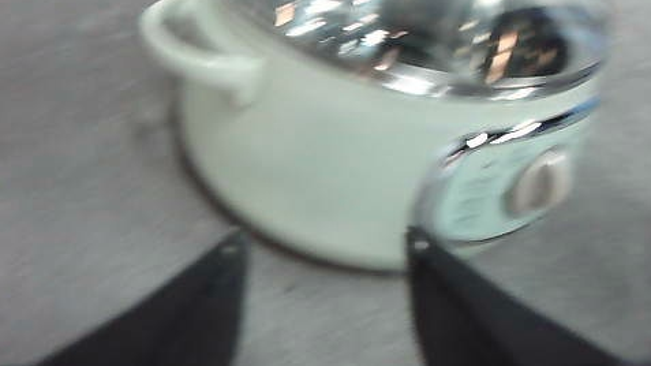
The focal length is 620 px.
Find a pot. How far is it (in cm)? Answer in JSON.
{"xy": [430, 103], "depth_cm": 27.4}
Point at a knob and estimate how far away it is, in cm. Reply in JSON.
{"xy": [542, 185], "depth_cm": 30.7}
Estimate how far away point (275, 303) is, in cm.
33.4
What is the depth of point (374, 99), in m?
0.275
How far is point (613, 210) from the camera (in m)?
0.446
